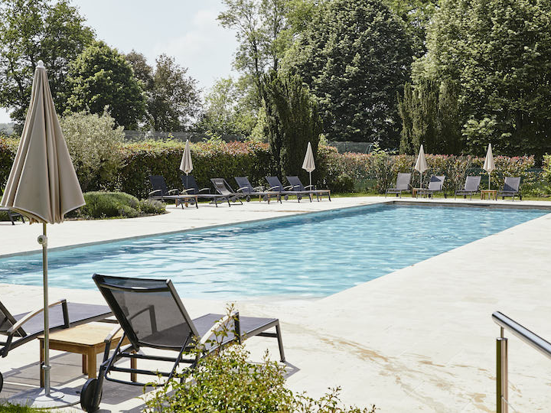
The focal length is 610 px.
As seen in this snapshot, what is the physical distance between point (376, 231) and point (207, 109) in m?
39.0

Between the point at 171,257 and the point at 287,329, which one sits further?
the point at 171,257

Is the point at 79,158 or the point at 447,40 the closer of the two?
the point at 79,158

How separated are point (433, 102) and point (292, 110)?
732 cm

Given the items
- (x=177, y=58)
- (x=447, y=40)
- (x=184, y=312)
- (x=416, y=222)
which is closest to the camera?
(x=184, y=312)

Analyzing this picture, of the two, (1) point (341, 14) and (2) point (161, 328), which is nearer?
(2) point (161, 328)

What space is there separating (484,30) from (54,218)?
3094 centimetres

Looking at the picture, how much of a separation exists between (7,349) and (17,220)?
41.5ft

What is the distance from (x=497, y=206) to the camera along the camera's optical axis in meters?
20.4

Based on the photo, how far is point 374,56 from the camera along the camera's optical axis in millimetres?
36781

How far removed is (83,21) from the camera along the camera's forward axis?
4489cm

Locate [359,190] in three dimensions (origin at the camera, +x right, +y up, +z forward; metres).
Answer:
(3.78, 0.71, 27.56)

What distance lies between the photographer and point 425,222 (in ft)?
55.2

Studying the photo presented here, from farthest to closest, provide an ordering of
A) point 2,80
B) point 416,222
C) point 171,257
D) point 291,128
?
point 2,80, point 291,128, point 416,222, point 171,257

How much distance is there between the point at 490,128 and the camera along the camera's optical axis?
3036cm

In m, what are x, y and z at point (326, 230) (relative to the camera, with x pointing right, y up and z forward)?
(1.23, -0.58, 14.76)

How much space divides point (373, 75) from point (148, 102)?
2191 cm

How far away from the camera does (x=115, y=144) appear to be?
17.9 metres

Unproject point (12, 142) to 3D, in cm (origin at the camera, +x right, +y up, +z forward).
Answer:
(-747, 182, 1724)

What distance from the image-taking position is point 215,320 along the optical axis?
13.8ft

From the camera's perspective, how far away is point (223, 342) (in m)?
3.76

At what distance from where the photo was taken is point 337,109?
124 feet

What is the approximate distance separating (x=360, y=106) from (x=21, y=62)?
2415 centimetres
